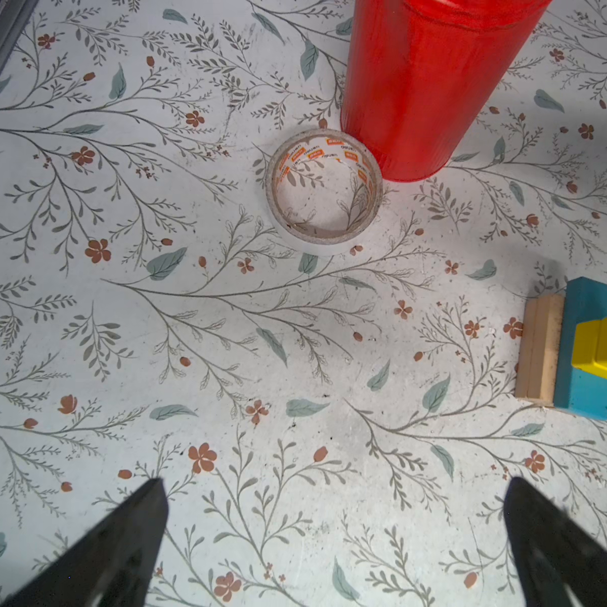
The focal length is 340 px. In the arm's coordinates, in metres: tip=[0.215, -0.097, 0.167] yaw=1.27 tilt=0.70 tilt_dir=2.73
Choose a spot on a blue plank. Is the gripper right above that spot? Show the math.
Blue plank: pixel (582, 390)
Where the gripper would land: (308, 432)
Error right in the image ≈ 0.181 m
Error up in the image ≈ 0.027 m
Image right, in the arm's axes = (cos(yaw), sin(yaw)) = (cos(1.27), sin(1.27)) = (0.296, 0.955)
Image up, in the arm's axes = (-sin(yaw), cos(yaw)) = (-0.955, 0.296)
Move = error right × image right + error up × image up = 0.181 × (0.296, 0.955) + 0.027 × (-0.955, 0.296) = (0.028, 0.181) m
Goal = tip + move = (0.215, -0.097) + (0.028, 0.181) = (0.243, 0.084) m
Length of the move = √(0.028² + 0.181²) = 0.183 m
Lined up (within 0.02 m)? 0.183 ≥ 0.02, so no
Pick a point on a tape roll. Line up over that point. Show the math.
Tape roll: pixel (326, 188)
Where the gripper would land: (308, 432)
Error right in the image ≈ 0.011 m
Error up in the image ≈ 0.183 m
Image right, in the arm's axes = (cos(yaw), sin(yaw)) = (cos(1.27), sin(1.27)) = (0.296, 0.955)
Image up, in the arm's axes = (-sin(yaw), cos(yaw)) = (-0.955, 0.296)
Move = error right × image right + error up × image up = 0.011 × (0.296, 0.955) + 0.183 × (-0.955, 0.296) = (-0.172, 0.065) m
Goal = tip + move = (0.215, -0.097) + (-0.172, 0.065) = (0.043, -0.032) m
Length of the move = √((-0.172)² + 0.065²) = 0.184 m
Lined up before the move (within 0.02 m)? 0.184 ≥ 0.02, so no
